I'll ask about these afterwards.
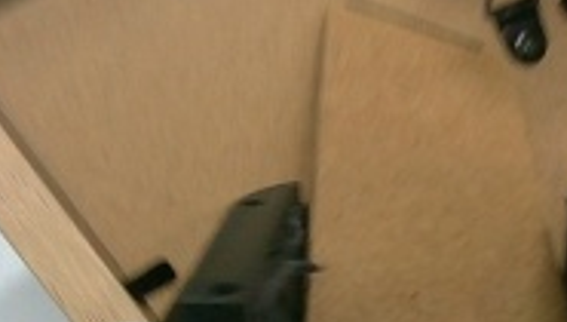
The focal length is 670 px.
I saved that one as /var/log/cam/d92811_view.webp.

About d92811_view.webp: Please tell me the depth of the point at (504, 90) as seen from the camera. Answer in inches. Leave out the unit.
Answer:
4.2
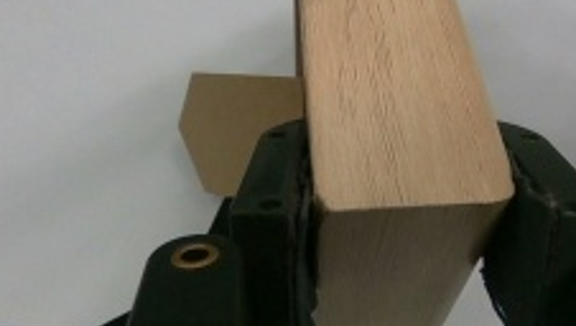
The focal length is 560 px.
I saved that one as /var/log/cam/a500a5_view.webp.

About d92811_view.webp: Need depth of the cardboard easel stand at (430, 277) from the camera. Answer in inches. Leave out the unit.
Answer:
3.2
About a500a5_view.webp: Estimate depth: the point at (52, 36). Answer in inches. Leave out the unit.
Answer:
11.0
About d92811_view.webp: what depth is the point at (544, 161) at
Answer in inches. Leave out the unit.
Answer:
5.0
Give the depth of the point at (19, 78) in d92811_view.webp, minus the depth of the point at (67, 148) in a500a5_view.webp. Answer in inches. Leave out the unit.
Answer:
-4.8
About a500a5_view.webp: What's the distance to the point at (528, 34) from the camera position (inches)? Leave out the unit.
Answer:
10.8
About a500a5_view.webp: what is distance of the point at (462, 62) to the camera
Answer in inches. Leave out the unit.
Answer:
3.1
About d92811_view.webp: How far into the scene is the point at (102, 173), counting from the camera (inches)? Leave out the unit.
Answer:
4.4
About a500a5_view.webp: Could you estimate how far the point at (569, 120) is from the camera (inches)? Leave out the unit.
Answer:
9.3
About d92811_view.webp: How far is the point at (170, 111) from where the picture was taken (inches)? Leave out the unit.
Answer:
4.6
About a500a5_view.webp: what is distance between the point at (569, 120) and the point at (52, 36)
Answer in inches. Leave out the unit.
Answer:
9.8
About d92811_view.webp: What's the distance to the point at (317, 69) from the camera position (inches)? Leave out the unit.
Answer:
4.7
